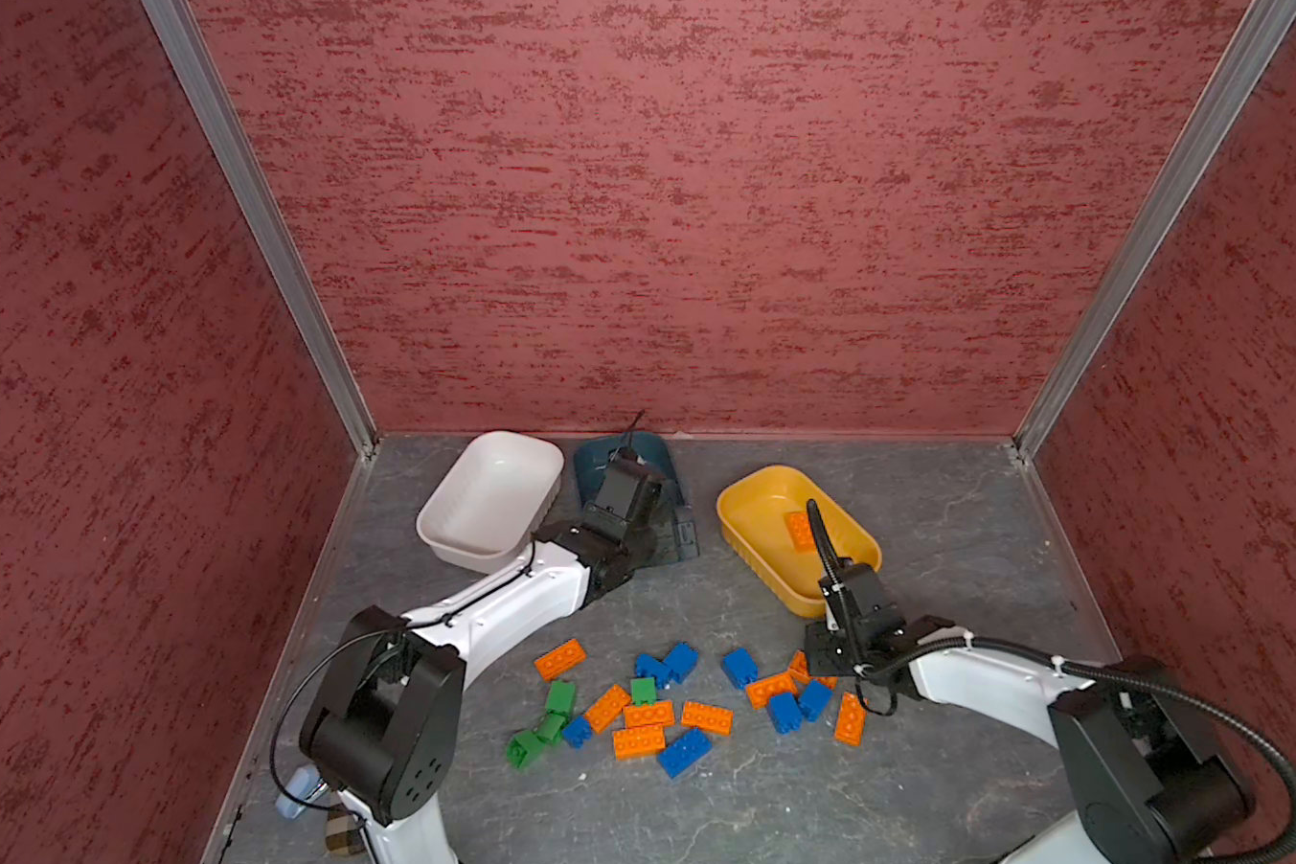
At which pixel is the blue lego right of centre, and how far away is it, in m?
(739, 664), 0.974 m
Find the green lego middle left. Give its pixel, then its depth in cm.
(546, 731), 89.1 cm
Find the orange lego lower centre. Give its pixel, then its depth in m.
(627, 745), 0.873 m
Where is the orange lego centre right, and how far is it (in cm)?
(718, 721), 90.2 cm
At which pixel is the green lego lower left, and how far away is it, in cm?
(523, 746), 86.3 cm
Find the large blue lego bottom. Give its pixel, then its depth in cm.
(678, 759), 86.6 cm
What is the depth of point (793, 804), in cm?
85.0
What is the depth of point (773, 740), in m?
0.90
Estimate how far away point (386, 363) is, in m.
1.16
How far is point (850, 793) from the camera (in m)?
0.86
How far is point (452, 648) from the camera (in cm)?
49.9
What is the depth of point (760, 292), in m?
1.03
